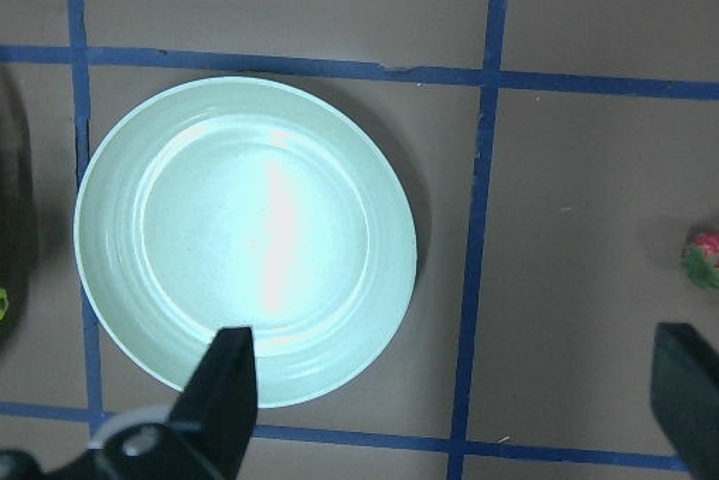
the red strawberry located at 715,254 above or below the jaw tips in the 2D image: above
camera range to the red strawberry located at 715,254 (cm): 36
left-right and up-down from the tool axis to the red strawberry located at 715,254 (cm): right: 16 and down: 4
